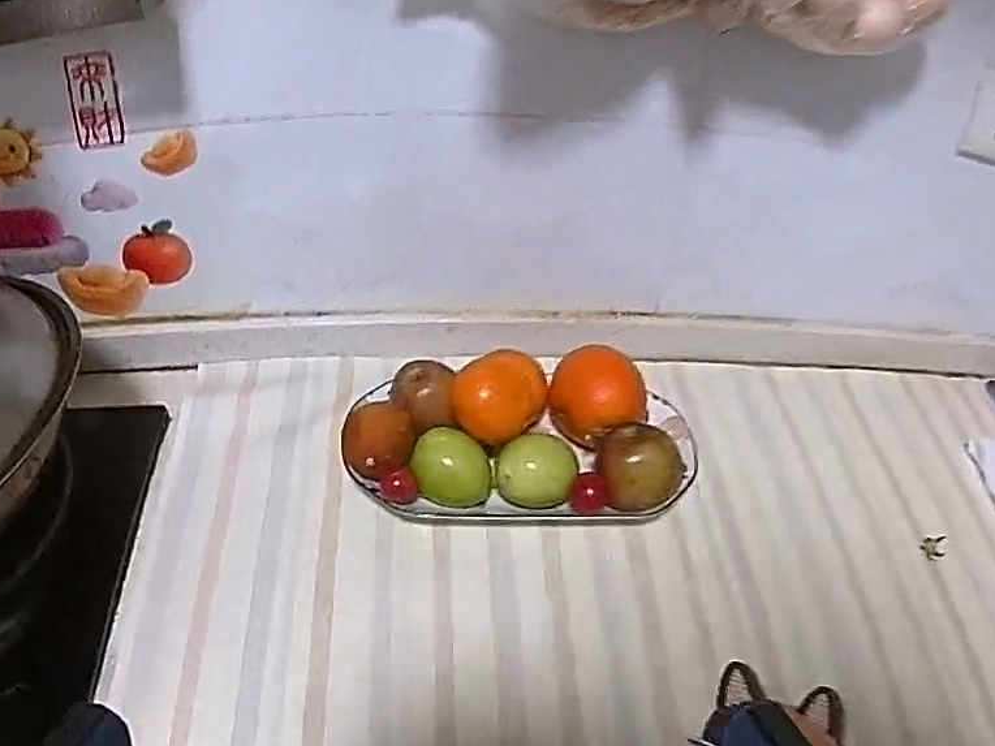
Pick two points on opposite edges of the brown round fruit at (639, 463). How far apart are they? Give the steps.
True span ≈ 6.4 cm
Opposite edges: (624, 424), (656, 507)
Span in the image = √((656 − 624)² + (507 − 424)²) = 89 px
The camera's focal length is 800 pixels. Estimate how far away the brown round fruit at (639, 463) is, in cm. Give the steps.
Depth = focal length × true span ÷ span in the image = 800 × 6.4 ÷ 89 = 57.5 cm
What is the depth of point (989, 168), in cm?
56.8
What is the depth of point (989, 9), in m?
0.452
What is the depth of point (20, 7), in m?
0.390
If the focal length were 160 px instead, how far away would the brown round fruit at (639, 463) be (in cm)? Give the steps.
Depth = focal length × true span ÷ span in the image = 160 × 6.4 ÷ 89 = 11.5 cm
